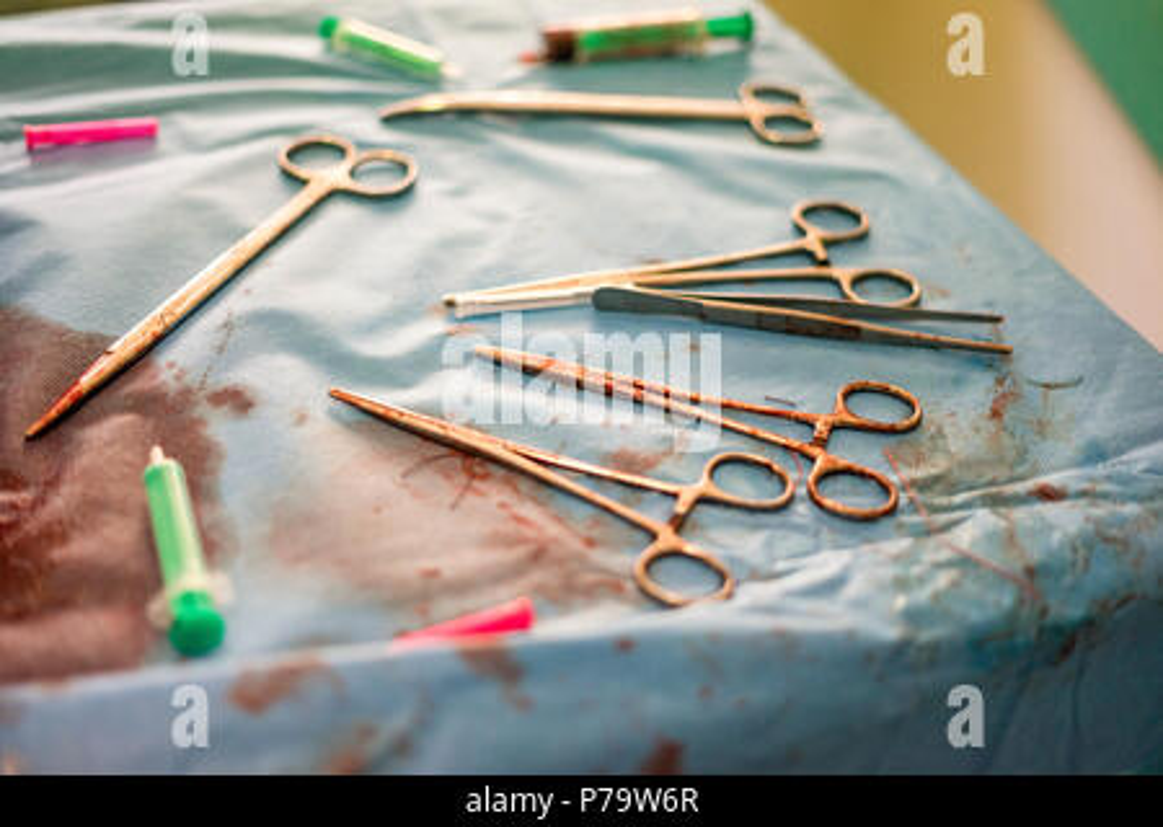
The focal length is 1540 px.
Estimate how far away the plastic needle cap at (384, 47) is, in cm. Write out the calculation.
Opposite edges: (317, 27), (451, 69)
Physical size ≈ 5.9 cm
Apparent size = √((451 - 317)² + (69 - 27)²) = 140 px
Depth = focal length × physical size / apparent size = 1540 × 5.9 / 140 = 64.9 cm
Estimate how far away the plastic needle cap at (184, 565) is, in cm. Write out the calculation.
Opposite edges: (152, 446), (204, 657)
Physical size ≈ 6.1 cm
Apparent size = √((204 - 152)² + (657 - 446)²) = 217 px
Depth = focal length × physical size / apparent size = 1540 × 6.1 / 217 = 43.3 cm
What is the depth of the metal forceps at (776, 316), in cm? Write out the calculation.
Opposite edges: (593, 305), (1001, 343)
Physical size ≈ 14.0 cm
Apparent size = √((1001 - 593)² + (343 - 305)²) = 410 px
Depth = focal length × physical size / apparent size = 1540 × 14.0 / 410 = 52.6 cm
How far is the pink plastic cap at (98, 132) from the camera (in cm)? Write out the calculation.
Opposite edges: (24, 139), (159, 128)
Physical size ≈ 5.2 cm
Apparent size = √((159 - 24)² + (139 - 128)²) = 135 px
Depth = focal length × physical size / apparent size = 1540 × 5.2 / 135 = 59.3 cm
